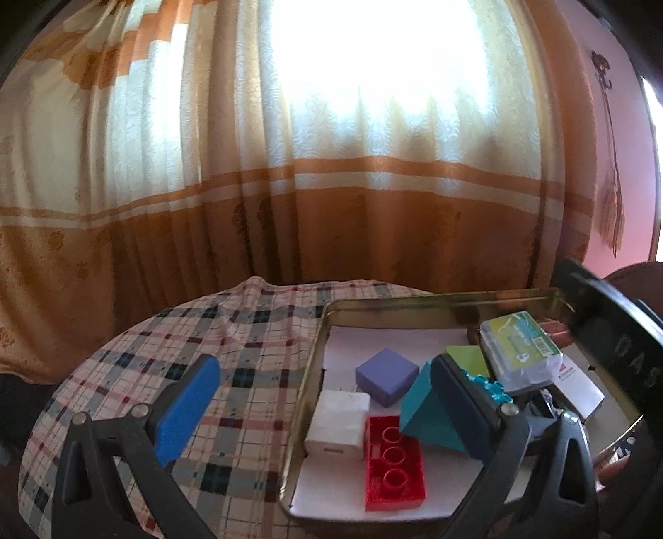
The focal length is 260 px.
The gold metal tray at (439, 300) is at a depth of 0.236m.
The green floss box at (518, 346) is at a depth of 0.145m.
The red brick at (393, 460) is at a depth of 0.117m.
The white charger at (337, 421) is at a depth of 0.152m.
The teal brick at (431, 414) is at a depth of 0.113m.
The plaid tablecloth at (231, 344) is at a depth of 0.266m.
